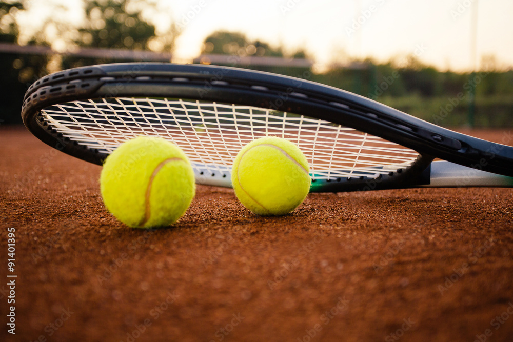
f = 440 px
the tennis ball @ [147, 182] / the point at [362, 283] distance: 15.7 cm
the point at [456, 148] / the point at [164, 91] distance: 19.6 cm
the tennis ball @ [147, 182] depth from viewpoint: 30.6 cm
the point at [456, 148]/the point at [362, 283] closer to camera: The point at [362, 283]
